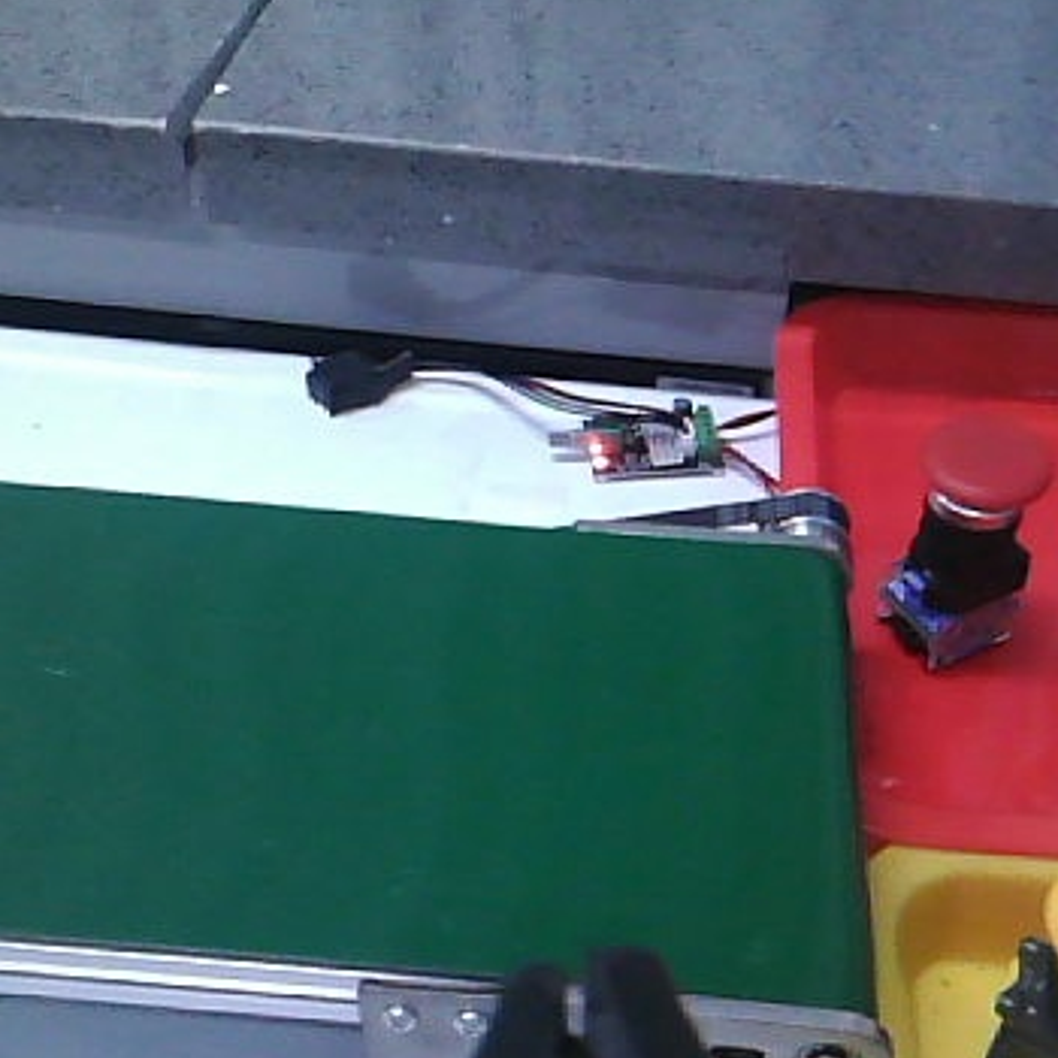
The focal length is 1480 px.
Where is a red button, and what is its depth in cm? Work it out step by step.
Location: (989, 464)
Opposite edges: (927, 452), (1049, 476)
Size in the image = sqrt((1049 - 927)**2 + (476 - 452)**2) = 124 px
True size ~ 3.4 cm
Depth = focal length * true size / size in the image = 1480 * 3.4 / 124 = 40.6 cm
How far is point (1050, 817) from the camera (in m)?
0.43
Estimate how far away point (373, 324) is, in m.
0.59
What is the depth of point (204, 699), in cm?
36.9
